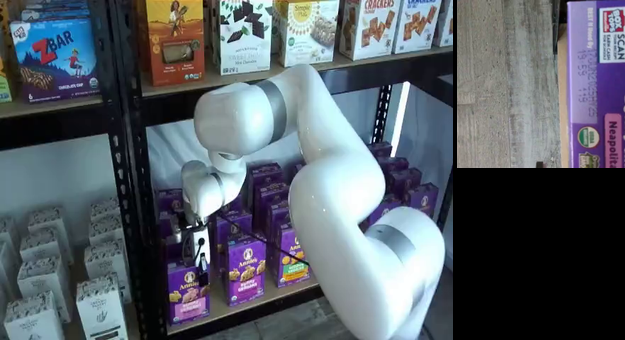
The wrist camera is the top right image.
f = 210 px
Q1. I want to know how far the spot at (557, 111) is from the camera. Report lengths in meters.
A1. It's about 0.370 meters away.

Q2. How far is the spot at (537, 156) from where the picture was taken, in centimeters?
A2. That's 37.0 centimeters.

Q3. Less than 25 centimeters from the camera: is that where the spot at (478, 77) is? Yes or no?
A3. No

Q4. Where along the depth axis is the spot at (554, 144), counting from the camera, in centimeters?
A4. Maybe 37.0 centimeters.

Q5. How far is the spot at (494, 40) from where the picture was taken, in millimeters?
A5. Close to 376 millimeters.

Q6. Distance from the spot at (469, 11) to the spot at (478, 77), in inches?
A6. They're about 4.5 inches apart.

